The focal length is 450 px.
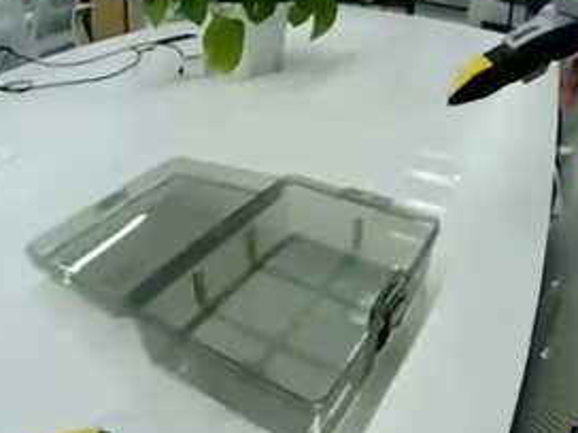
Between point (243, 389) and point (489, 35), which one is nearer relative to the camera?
point (243, 389)

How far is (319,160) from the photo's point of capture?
46.1 cm

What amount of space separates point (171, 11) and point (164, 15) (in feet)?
0.07

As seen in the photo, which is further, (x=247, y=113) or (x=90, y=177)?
(x=247, y=113)

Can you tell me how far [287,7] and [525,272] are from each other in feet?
2.08

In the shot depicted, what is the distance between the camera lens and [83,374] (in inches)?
8.94

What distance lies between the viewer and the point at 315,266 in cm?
31.0

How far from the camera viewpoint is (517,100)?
2.319 feet

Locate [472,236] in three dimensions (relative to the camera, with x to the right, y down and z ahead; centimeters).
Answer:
(15.0, 1.6, 34.4)

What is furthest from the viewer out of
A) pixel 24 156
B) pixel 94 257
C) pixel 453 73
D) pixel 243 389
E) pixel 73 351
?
pixel 453 73

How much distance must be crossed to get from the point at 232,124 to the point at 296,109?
9.7 cm

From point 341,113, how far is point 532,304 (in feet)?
1.26

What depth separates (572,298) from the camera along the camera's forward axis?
0.860 feet

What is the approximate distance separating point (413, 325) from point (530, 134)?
43.8 cm

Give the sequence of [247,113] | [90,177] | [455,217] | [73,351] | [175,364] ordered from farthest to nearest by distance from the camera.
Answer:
1. [247,113]
2. [90,177]
3. [455,217]
4. [73,351]
5. [175,364]

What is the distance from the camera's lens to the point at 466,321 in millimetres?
264

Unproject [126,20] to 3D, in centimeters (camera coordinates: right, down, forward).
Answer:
(-180.6, -213.6, 433.2)

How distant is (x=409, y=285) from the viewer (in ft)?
0.78

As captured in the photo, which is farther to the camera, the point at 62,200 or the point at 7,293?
the point at 62,200

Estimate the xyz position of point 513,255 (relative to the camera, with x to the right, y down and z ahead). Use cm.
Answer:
(17.7, 3.0, 32.3)

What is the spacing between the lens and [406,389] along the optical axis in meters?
0.22

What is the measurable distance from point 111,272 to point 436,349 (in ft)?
0.67

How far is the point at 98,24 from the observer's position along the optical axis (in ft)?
14.06
